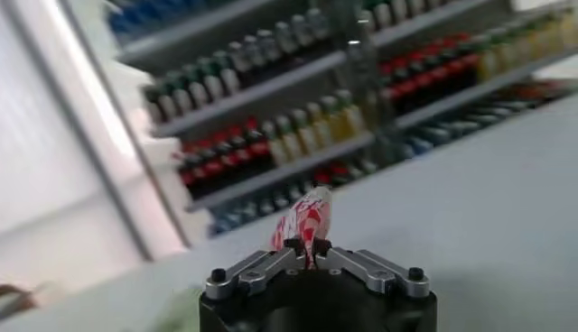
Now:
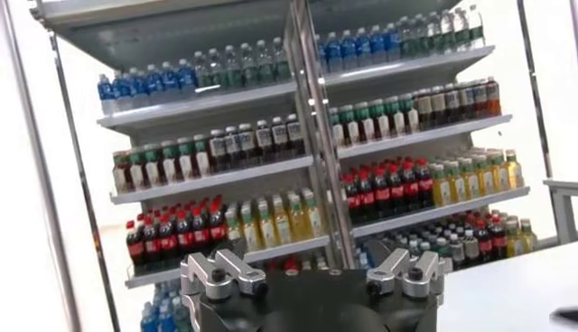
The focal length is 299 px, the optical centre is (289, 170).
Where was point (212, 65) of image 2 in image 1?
out of view
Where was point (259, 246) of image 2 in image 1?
[302, 153]
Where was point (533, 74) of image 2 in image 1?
out of view
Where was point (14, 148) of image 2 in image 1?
[45, 110]
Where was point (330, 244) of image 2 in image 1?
[374, 138]
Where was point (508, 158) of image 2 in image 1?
[569, 10]
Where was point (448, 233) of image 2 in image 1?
[498, 109]
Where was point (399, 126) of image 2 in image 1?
[433, 0]
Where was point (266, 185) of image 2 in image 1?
[297, 97]
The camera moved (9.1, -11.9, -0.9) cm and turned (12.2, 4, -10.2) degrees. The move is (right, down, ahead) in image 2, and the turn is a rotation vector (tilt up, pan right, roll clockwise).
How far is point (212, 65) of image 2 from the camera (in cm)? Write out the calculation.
Match in image 1: out of view, so can't triangulate
Depth ≈ 131.1 cm
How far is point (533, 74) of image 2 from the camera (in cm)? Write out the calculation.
Match in image 1: out of view, so can't triangulate
Depth ≈ 128.0 cm
